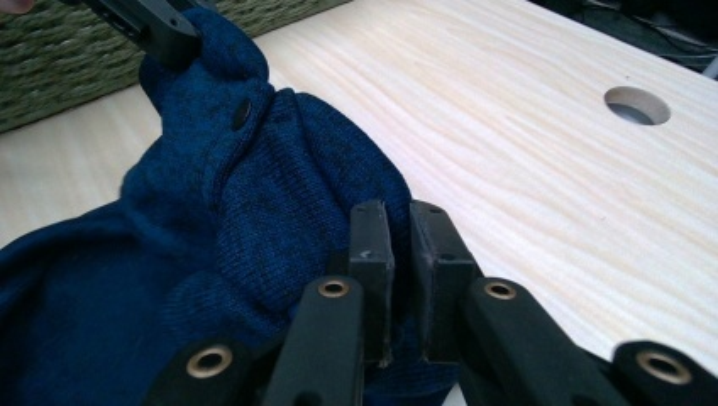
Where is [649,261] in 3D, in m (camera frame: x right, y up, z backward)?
(0.174, -0.034, -0.217)

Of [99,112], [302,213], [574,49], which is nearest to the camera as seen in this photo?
[302,213]

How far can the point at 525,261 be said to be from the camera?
8.59 inches

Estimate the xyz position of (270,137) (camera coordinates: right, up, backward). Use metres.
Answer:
(-0.027, 0.021, -0.114)

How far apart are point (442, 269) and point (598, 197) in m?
0.224

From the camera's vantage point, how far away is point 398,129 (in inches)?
11.20

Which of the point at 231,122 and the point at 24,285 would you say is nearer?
the point at 231,122

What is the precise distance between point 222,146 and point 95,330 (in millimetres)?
152

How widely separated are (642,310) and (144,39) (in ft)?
0.916

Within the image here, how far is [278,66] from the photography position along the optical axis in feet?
1.101

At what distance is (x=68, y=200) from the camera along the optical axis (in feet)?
0.816

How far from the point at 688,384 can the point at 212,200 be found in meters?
0.108

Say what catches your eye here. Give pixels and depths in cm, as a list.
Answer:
- basket wall (51, 58): 27.0 cm
- button (241, 112): 11.9 cm

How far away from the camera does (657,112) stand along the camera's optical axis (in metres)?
0.305

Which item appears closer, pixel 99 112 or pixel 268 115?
pixel 268 115

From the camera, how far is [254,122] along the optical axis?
114mm

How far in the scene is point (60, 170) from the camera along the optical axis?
26.6cm

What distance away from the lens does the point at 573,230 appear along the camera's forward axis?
9.08 inches
